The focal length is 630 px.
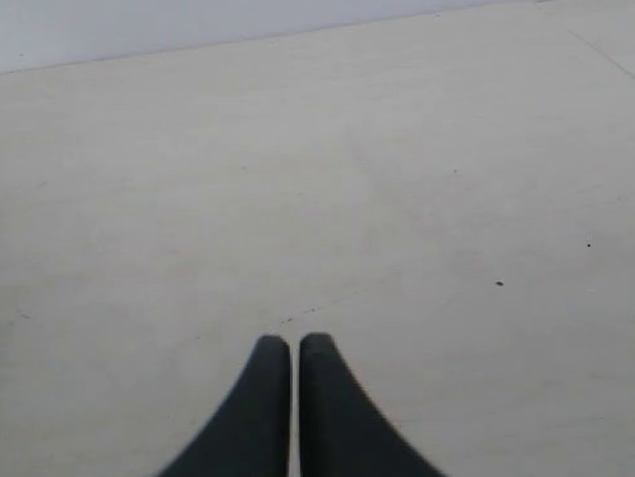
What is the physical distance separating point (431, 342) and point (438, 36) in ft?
1.363

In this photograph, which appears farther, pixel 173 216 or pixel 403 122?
pixel 403 122

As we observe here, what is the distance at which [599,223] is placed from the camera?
416 millimetres

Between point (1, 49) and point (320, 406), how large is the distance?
24.93 inches

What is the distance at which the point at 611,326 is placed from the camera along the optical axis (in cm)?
34.8

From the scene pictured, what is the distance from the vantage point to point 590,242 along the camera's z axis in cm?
40.2

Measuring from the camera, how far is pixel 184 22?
2.052ft

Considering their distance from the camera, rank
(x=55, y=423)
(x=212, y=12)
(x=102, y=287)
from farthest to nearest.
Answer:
(x=212, y=12)
(x=102, y=287)
(x=55, y=423)

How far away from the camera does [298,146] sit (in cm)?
50.5

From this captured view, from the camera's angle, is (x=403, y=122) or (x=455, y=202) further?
(x=403, y=122)

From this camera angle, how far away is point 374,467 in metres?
0.076

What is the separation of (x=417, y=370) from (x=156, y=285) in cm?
16.7

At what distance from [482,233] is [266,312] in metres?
0.151

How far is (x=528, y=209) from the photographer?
0.431 m

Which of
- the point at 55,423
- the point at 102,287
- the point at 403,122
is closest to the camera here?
the point at 55,423

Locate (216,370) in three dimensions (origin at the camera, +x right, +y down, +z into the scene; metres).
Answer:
(-0.054, 0.070, 0.338)

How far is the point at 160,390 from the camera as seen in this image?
32.9 cm

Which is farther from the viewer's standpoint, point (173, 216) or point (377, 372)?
point (173, 216)

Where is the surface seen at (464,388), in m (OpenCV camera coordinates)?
(0.073, 0.074, 0.322)

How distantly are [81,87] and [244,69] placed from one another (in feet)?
0.527

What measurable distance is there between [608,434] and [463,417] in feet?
0.211

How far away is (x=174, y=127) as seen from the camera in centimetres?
53.9

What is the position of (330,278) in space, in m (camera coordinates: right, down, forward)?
(0.008, 0.024, 0.387)
